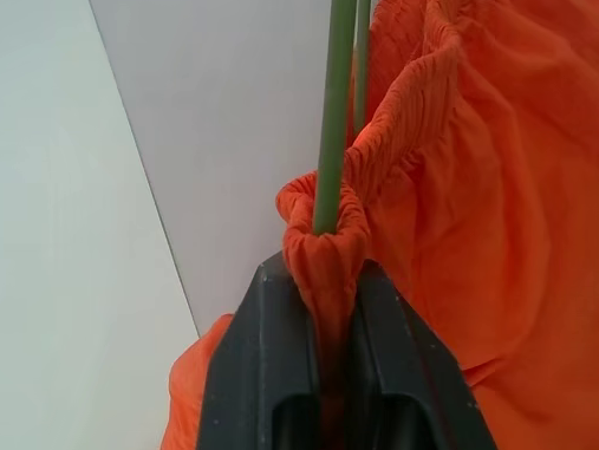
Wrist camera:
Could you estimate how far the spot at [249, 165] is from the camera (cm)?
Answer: Roughly 30.9 centimetres.
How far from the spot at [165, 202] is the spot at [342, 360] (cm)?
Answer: Roughly 28.6 centimetres.
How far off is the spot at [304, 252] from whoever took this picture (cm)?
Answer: Roughly 6.9 centimetres.
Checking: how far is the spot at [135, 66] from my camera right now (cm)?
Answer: Roughly 36.6 centimetres.
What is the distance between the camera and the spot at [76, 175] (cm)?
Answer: Roughly 38.0 centimetres.
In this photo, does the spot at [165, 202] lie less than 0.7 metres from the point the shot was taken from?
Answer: Yes.
